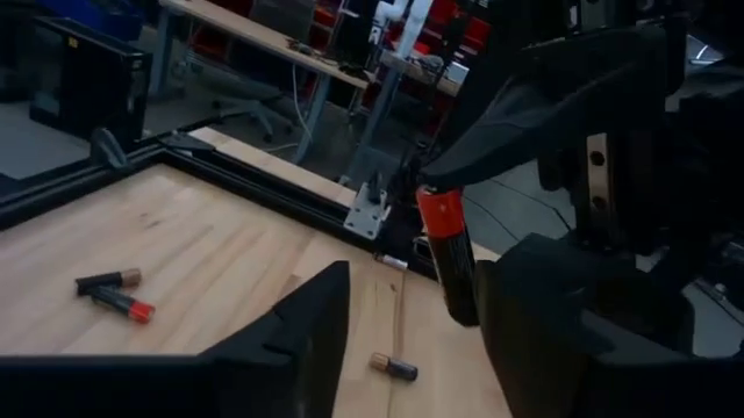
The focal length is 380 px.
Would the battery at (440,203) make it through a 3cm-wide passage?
Yes
